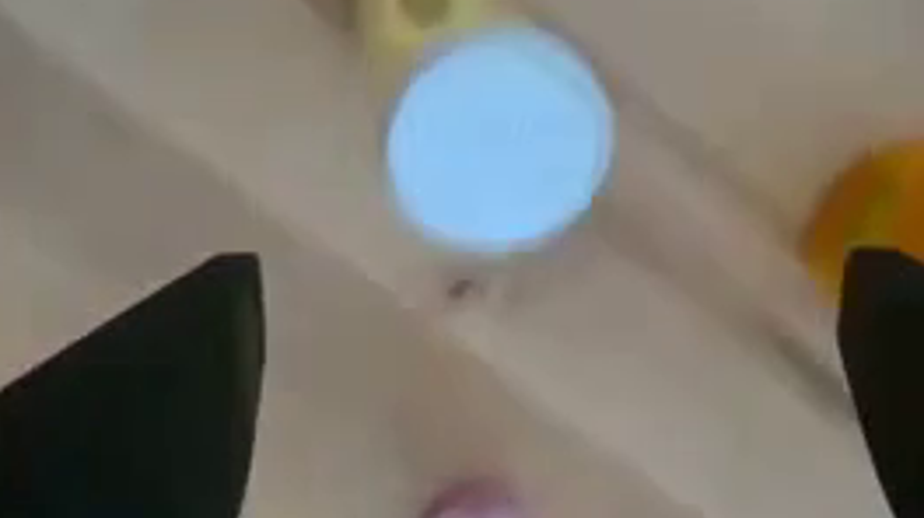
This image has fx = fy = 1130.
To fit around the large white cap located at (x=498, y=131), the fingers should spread 1.0 in.
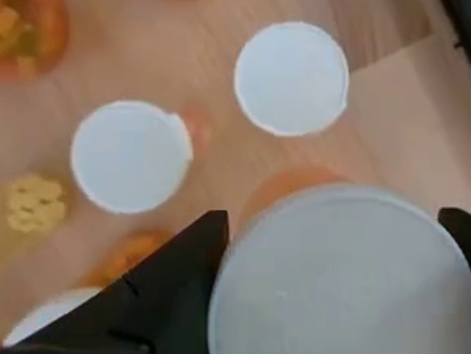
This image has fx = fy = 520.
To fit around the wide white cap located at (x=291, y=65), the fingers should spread 1.0 in.
